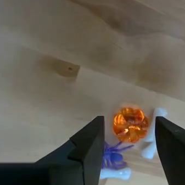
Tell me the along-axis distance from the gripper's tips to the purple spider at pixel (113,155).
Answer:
0.3 inches
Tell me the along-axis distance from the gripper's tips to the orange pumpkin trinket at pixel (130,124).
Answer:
0.3 inches
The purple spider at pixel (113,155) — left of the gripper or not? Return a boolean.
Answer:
true
